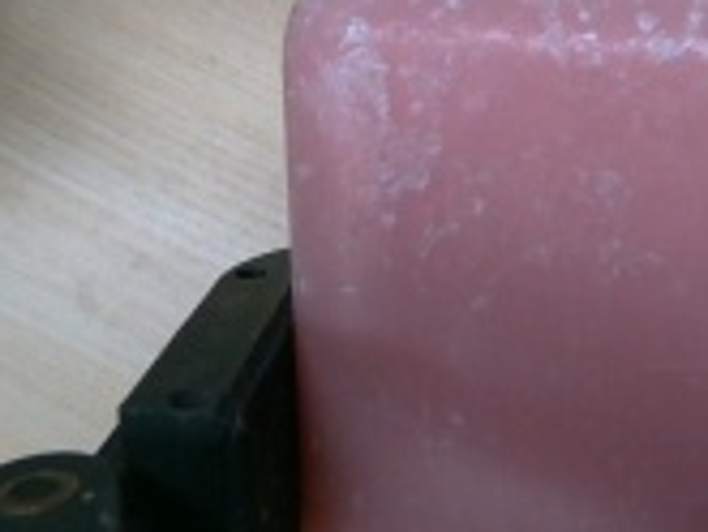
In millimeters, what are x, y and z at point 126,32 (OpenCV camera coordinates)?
(-40, -42, 175)

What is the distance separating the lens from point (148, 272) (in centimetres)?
18.2

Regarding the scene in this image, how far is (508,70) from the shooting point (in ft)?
0.204

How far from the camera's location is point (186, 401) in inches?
2.77

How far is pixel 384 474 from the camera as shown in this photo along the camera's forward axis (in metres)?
0.071

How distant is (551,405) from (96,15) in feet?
0.447

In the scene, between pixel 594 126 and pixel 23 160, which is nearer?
pixel 594 126

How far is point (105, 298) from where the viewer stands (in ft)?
0.605

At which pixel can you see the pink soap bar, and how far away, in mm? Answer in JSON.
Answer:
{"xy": [594, 388], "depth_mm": 66}

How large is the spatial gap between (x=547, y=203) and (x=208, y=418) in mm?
28

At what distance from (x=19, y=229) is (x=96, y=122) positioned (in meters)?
0.026

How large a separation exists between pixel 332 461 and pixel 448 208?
0.88 inches

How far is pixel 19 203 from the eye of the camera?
0.185 meters

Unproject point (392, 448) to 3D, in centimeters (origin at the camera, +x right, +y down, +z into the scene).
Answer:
(0.3, 1.4, 7.0)

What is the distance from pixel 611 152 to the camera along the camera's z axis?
0.203ft

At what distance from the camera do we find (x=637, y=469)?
6.6cm
